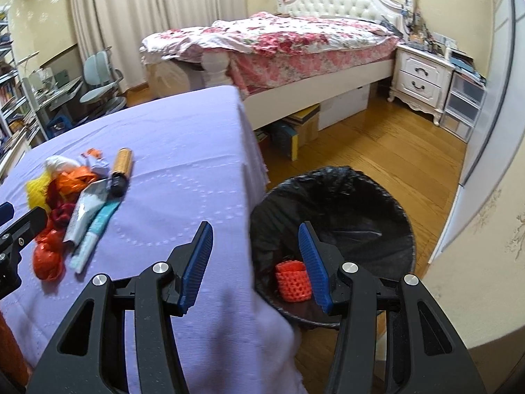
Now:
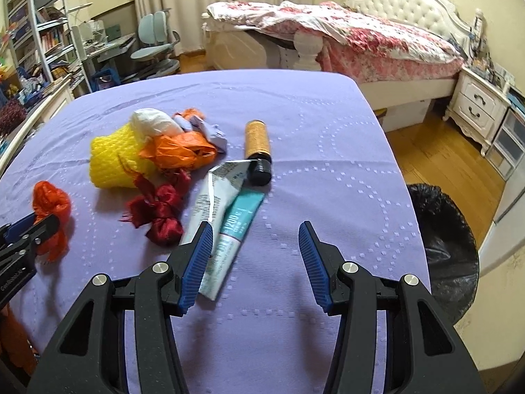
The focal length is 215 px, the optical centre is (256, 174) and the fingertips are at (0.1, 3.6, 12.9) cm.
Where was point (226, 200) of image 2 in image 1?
[89, 210]
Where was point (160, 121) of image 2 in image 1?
[59, 163]
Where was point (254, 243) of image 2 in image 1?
[107, 236]
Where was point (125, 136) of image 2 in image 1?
[43, 177]
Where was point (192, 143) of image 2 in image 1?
[79, 175]
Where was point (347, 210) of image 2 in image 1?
[170, 204]
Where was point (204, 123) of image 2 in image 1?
[91, 158]
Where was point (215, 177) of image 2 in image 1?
[85, 195]
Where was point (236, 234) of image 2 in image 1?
[95, 231]
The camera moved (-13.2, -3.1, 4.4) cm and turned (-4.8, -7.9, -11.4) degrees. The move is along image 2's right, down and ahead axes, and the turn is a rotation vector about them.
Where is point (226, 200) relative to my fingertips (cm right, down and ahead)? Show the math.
Match in image 1: (89, 210)
Lens distortion: too large to triangulate
Depth by eye ≈ 15.4 cm
Right of the camera = (x − centre x) × depth / focal length = (226 − 256) × 15.4 / 215 = -2.1 cm
Down from the camera = (y − centre y) × depth / focal length = (200 − 174) × 15.4 / 215 = 1.9 cm
From the fingertips = (right, down, depth) − fingertips = (-2.1, 1.9, 15.4) − (0.1, 3.6, 12.9) = (-2.2, -1.7, 2.5) cm
Would the fingertips close on that exact spot? no
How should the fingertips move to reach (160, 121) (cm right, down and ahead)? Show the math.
Match in image 1: (59, 163)
Lens distortion: too large to triangulate
Depth by eye ≈ 17.2 cm
Right of the camera ≈ -8.5 cm
Down from the camera ≈ -4.6 cm
From the fingertips = (right, down, depth) − fingertips = (-8.5, -4.6, 17.2) − (0.1, 3.6, 12.9) = (-8.6, -8.2, 4.3) cm
Would the fingertips close on that exact spot? no
